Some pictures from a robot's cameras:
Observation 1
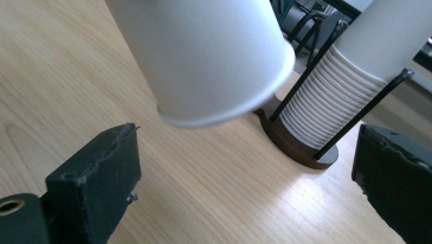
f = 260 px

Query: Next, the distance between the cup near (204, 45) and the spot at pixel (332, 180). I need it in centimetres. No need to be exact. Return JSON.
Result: {"result_cm": 25}
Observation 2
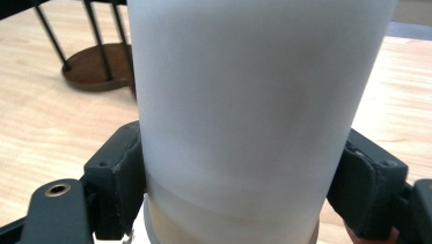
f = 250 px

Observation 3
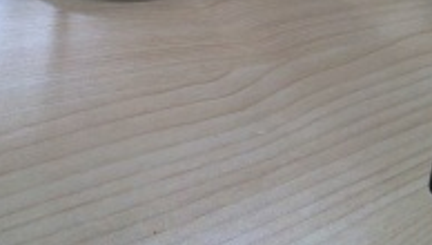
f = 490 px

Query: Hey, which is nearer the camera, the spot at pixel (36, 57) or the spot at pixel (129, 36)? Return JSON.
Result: {"result": "spot at pixel (36, 57)"}
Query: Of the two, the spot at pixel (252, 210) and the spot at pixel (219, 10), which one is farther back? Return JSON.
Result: {"result": "spot at pixel (219, 10)"}
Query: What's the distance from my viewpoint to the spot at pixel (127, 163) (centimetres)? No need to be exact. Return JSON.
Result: {"result_cm": 16}
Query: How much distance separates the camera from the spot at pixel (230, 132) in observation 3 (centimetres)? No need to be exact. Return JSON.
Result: {"result_cm": 18}
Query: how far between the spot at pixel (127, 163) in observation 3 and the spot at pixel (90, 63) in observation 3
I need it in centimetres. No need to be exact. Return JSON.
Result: {"result_cm": 5}
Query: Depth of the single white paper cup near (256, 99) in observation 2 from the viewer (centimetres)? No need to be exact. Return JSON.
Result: {"result_cm": 5}
